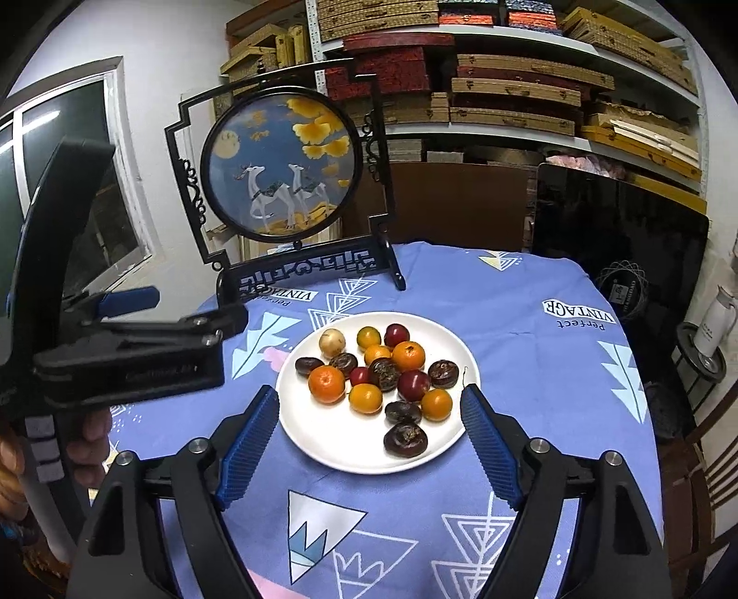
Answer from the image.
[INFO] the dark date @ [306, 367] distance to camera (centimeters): 36.2
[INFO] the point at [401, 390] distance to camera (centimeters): 32.3
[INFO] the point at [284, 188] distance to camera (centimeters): 47.2
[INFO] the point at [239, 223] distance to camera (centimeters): 48.9
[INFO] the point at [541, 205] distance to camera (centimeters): 89.7
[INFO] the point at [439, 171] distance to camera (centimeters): 105.2
